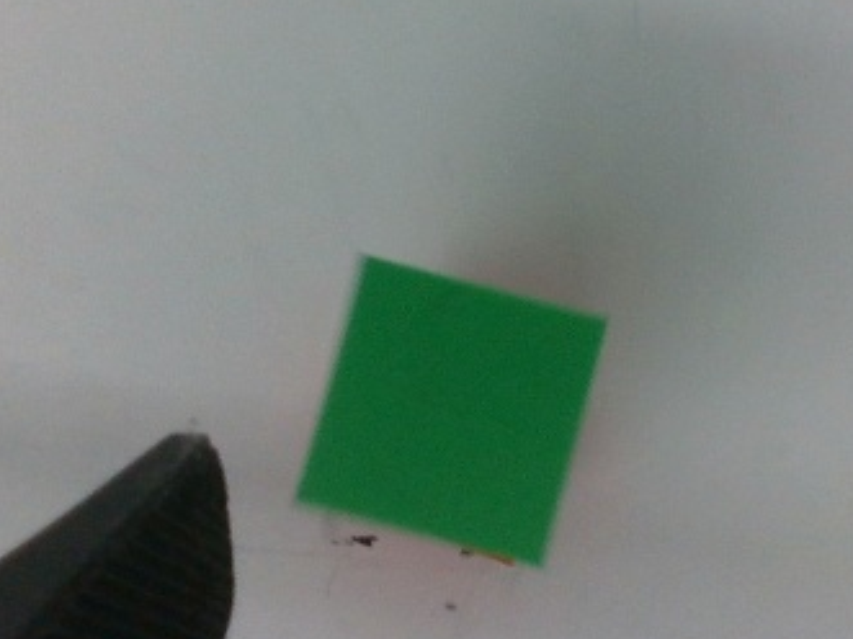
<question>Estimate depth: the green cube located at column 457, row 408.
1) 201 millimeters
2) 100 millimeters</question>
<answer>1)</answer>
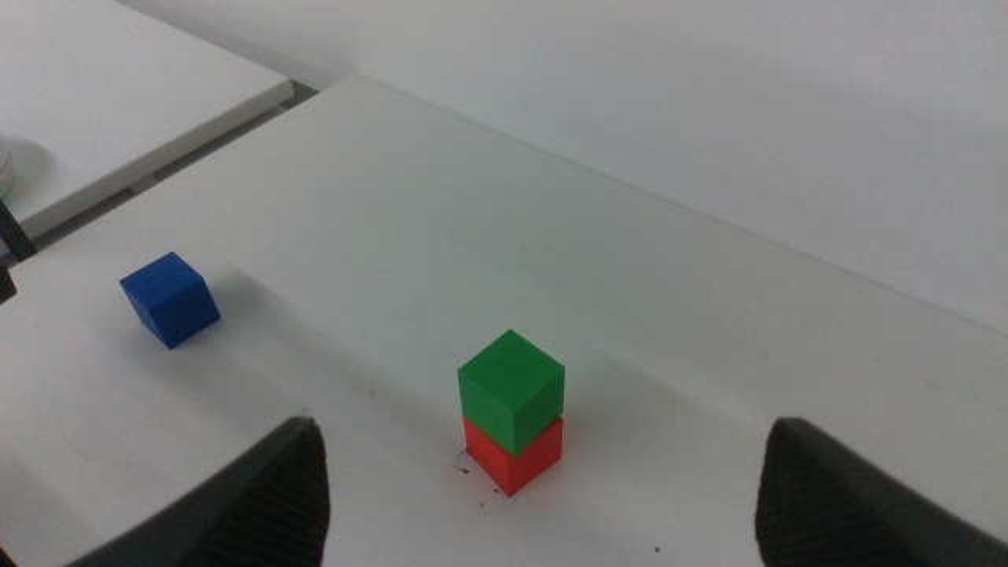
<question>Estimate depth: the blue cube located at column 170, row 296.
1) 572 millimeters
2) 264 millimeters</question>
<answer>1)</answer>
